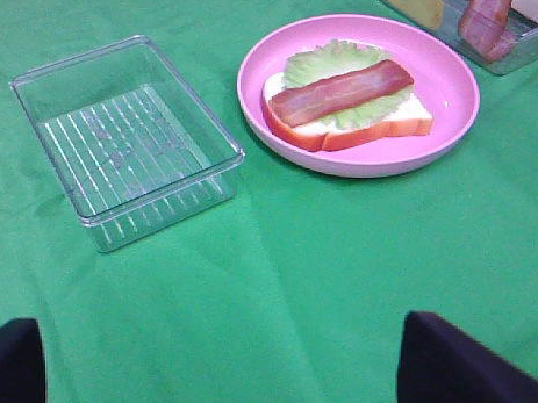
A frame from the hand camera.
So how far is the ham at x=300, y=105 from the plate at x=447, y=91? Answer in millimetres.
Around 144 mm, point to point.
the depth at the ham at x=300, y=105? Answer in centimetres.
I'd estimate 49.7 cm.
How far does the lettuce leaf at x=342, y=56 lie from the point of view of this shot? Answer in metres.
Its depth is about 0.544 m.
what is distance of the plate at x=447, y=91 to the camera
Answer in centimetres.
The depth is 52.8 cm.
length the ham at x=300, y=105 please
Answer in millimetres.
My estimate is 127 mm.
